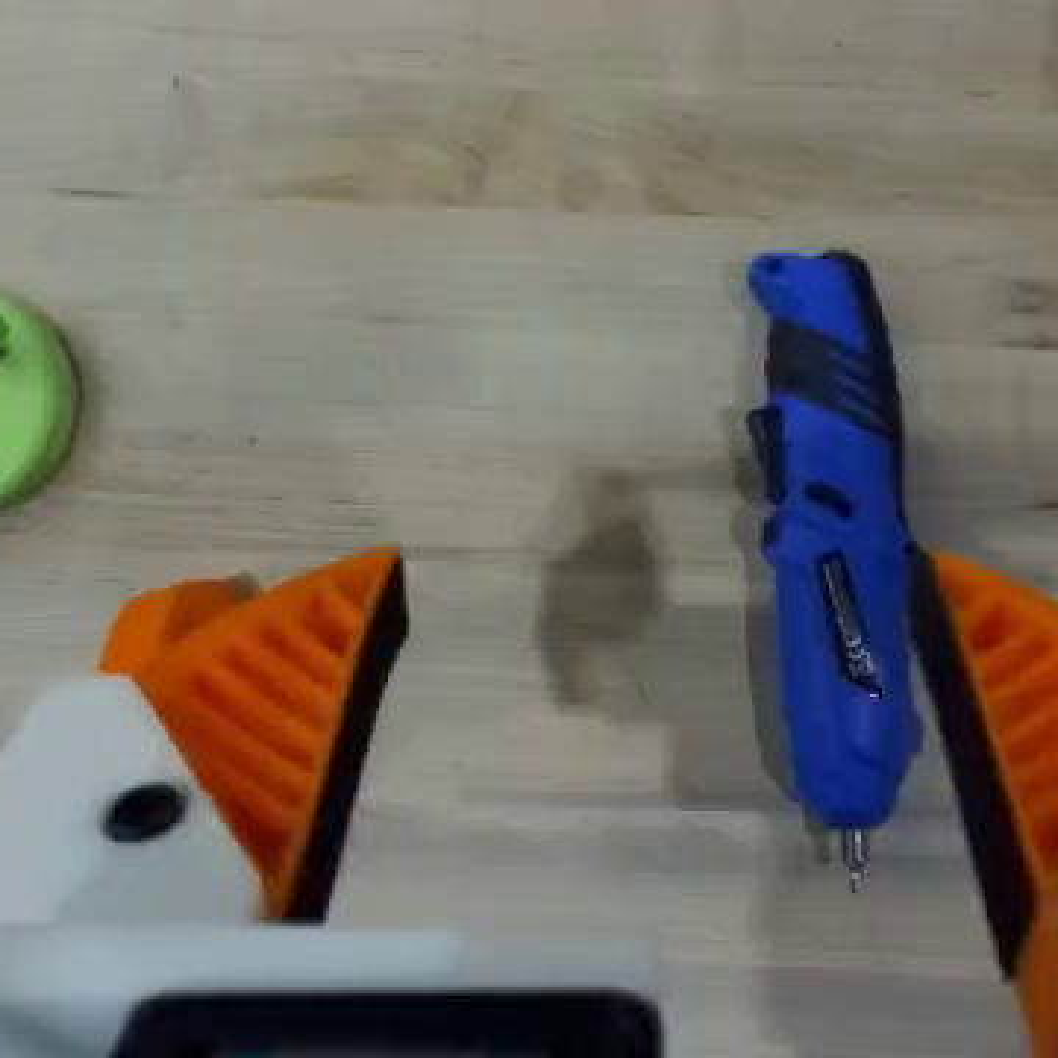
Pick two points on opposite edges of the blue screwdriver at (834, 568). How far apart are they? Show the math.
True span ≈ 23.5 cm
Edges: (813, 256), (856, 889)
Span in the image = sqrt((856 - 813)^2 + (889 - 256)^2) = 634 px
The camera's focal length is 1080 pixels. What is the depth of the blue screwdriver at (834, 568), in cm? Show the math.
Distance = focal length * true span / span in the image = 1080 * 23.5 / 634 = 40.0 cm
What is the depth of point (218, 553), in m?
0.417
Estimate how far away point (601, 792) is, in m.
0.415
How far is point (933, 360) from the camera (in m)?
0.418
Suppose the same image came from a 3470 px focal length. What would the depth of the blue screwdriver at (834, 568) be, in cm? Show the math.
Distance = focal length * true span / span in the image = 3470 * 23.5 / 634 = 128.6 cm
